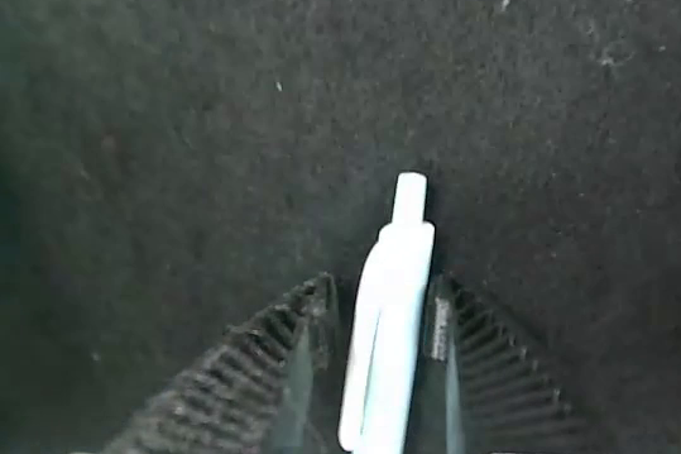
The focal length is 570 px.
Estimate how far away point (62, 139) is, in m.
0.126
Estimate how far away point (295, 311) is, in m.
0.115
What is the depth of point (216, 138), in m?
0.120
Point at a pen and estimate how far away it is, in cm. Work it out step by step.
Location: (387, 325)
Opposite edges: (351, 345), (416, 355)
Size in pixels = √((416 − 351)² + (355 − 345)²) = 66 px
Physical size ≈ 1.4 cm
Depth = focal length × physical size ÷ size in pixels = 570 × 1.4 ÷ 66 = 12.1 cm
